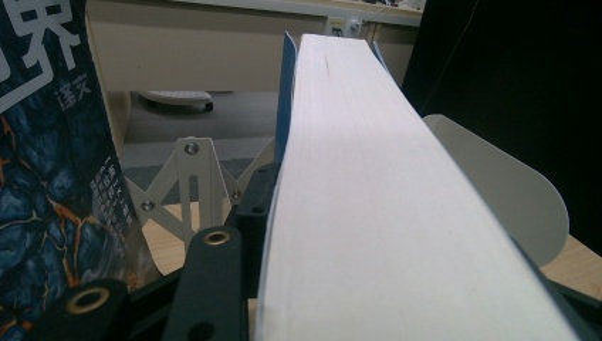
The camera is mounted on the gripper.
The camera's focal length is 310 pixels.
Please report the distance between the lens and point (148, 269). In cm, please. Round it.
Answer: 25 centimetres.
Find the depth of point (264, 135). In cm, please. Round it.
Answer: 176 centimetres.
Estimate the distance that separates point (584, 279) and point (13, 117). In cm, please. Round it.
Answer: 54 centimetres.
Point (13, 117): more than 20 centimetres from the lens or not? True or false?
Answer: False.
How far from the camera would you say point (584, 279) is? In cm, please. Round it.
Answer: 37 centimetres.
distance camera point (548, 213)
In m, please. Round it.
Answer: 0.21 metres.
